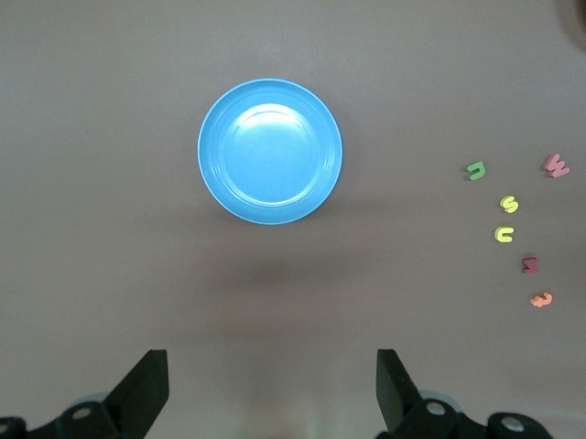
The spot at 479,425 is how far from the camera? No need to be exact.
About 103 mm from the camera.
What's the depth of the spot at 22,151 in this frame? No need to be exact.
Approximately 495 mm.
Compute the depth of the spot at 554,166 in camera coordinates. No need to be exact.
It's roughly 521 mm from the lens.
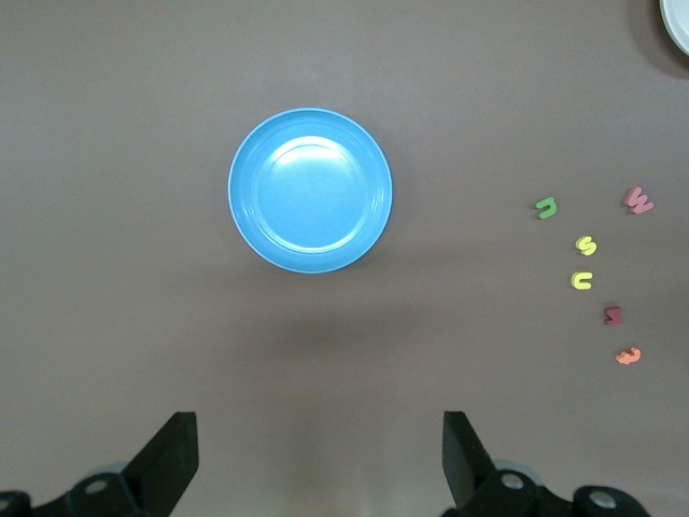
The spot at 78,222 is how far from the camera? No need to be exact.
About 524 mm from the camera.
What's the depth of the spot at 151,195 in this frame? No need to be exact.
Approximately 520 mm.
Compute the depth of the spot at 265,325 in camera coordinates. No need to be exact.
It's roughly 561 mm from the lens.
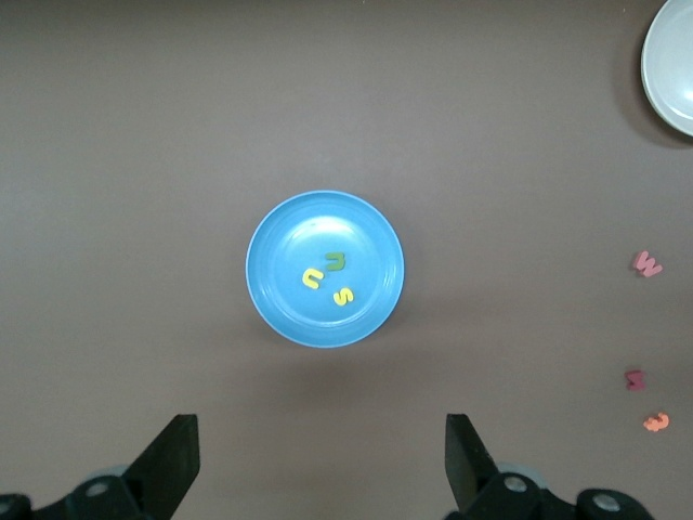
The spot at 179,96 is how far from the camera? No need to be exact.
About 526 mm from the camera.
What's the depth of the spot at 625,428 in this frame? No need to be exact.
Approximately 572 mm.
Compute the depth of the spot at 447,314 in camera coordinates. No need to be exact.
It's roughly 555 mm from the lens.
